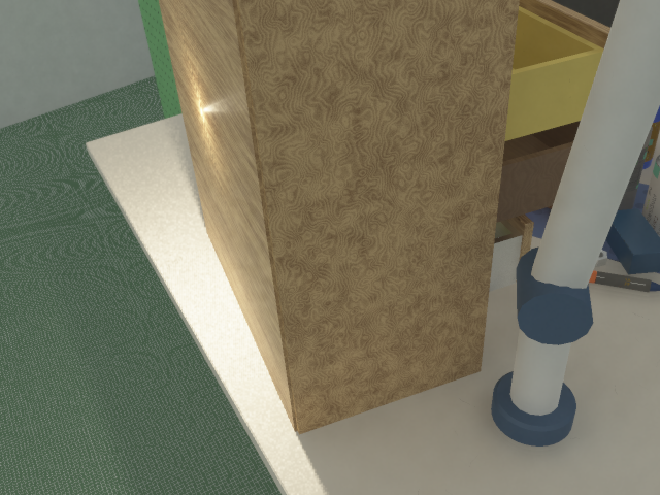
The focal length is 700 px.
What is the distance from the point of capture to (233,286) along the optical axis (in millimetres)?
1032

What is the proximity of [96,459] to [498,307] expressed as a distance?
124.1 cm

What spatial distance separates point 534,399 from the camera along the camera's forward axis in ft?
2.605

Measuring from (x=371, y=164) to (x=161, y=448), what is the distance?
1378 mm

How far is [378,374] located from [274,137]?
1.167 feet

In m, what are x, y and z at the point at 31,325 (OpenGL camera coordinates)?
(-0.958, -0.250, -2.203)

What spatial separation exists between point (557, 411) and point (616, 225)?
37.7 centimetres

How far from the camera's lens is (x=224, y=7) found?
0.562 m

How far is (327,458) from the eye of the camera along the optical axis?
2.682ft

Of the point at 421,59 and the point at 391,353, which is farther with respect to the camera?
the point at 391,353

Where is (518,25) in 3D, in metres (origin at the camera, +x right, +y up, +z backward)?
(0.217, 0.257, -0.825)

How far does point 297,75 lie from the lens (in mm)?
578

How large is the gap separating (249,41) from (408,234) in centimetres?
27.4

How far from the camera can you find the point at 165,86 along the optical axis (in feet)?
8.744

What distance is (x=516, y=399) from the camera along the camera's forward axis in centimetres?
81.6

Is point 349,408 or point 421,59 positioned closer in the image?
point 421,59

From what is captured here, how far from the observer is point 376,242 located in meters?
0.716

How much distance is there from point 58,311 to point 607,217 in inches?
77.98

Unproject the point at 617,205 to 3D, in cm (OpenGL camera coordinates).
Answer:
(25.4, 3.7, -63.8)

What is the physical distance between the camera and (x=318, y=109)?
1.980ft
